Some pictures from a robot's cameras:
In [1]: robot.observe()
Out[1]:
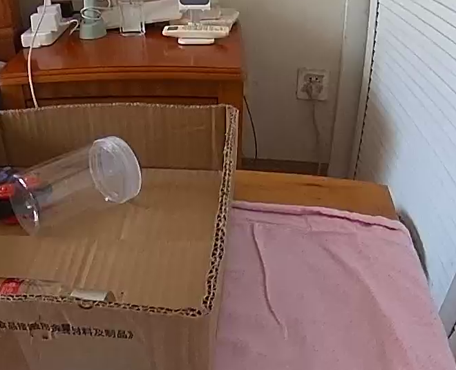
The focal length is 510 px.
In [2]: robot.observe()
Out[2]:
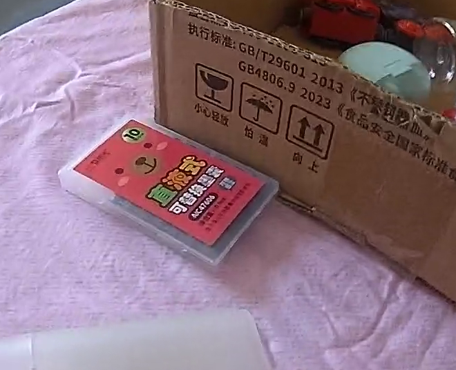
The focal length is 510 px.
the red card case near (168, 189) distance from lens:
23 centimetres
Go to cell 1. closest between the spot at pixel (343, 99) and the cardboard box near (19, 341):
the cardboard box near (19, 341)
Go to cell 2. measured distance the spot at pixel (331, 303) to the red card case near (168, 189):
9 centimetres
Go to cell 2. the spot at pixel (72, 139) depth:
26 centimetres
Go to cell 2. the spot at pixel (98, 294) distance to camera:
20 centimetres
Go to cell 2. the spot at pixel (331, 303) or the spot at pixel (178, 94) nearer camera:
the spot at pixel (331, 303)
